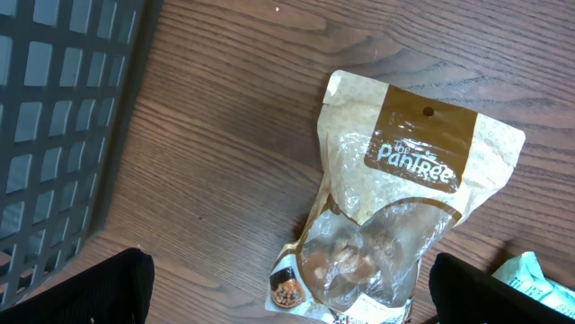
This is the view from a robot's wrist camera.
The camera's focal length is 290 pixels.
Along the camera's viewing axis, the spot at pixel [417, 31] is 9.1 inches out.
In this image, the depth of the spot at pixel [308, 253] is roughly 10.3 inches.
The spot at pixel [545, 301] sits 8.8 inches from the camera.
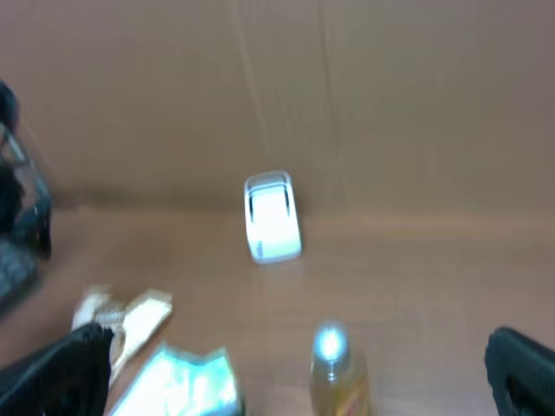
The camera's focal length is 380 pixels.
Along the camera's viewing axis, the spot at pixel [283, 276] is 24.9 inches out.
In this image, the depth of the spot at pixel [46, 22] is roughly 30.0 inches.
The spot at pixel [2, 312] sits 27.5 inches from the camera.
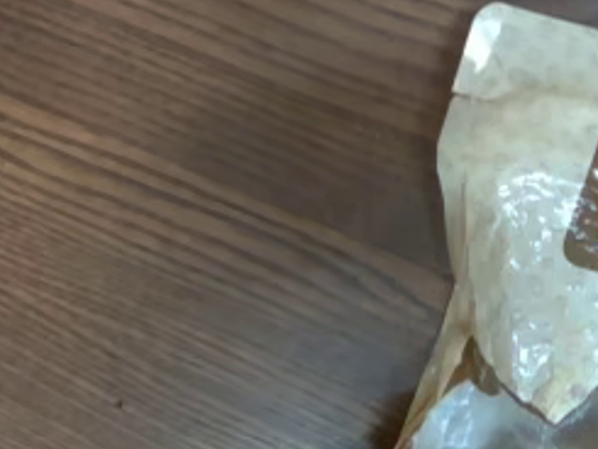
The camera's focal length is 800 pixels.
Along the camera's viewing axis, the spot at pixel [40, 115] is 11.8 inches out.
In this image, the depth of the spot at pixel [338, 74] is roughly 10.5 inches.
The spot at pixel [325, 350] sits 11.2 inches from the camera.
